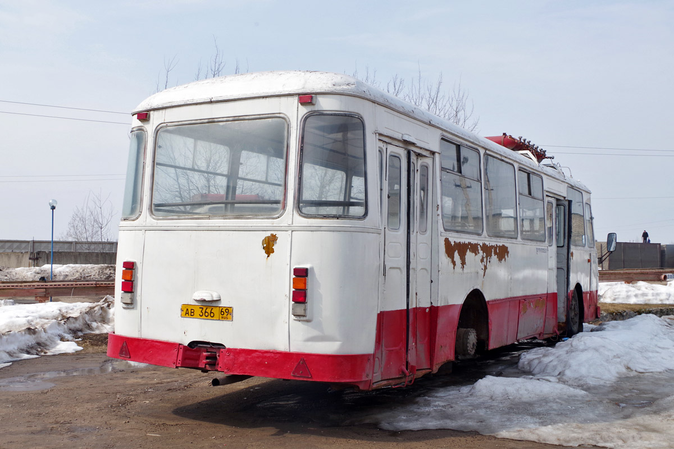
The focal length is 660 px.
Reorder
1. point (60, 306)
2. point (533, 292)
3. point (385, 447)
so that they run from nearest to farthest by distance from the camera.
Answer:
point (385, 447), point (533, 292), point (60, 306)

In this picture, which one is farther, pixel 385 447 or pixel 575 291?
pixel 575 291

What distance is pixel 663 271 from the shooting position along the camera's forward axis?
32594mm

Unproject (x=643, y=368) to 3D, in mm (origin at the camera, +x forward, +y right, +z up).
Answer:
(9117, 4229, -1985)

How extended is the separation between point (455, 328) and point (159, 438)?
11.6 ft

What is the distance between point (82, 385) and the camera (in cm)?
826

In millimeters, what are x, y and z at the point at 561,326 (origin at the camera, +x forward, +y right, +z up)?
(12430, 4225, -1925)

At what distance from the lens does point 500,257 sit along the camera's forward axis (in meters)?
9.10

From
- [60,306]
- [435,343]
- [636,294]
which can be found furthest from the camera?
[636,294]

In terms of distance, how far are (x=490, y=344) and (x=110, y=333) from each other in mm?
4698

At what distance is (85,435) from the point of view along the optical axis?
19.2ft

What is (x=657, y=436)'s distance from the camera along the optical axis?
5879 millimetres

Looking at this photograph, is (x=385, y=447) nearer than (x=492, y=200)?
Yes

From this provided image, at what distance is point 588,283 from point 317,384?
7.65m

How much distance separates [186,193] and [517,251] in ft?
17.8

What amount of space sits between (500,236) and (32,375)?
21.7 ft

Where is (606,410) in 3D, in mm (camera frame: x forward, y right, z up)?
(6922, 2823, -1947)

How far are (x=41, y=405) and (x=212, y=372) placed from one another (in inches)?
103

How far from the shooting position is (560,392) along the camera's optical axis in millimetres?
7602

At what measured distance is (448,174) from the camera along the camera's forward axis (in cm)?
763

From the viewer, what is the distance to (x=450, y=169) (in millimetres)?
7703

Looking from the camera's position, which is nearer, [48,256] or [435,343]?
[435,343]

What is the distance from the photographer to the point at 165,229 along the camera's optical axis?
20.8ft
